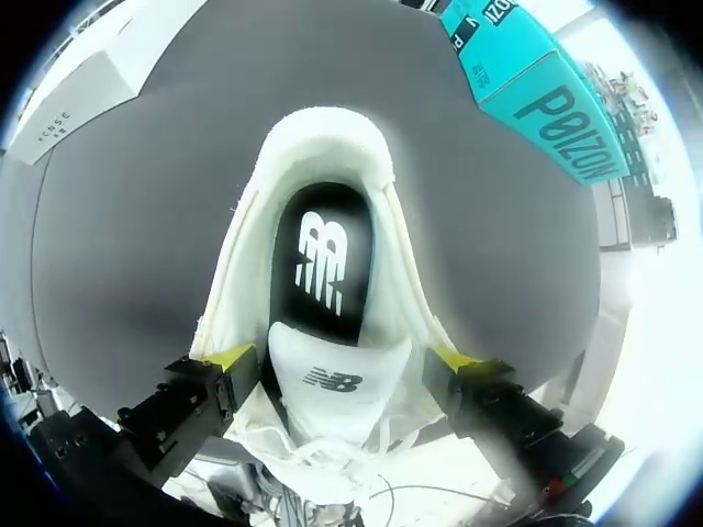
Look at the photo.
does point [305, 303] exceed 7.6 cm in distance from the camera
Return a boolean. true
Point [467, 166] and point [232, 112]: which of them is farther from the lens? point [467, 166]
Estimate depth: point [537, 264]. 23.8 cm
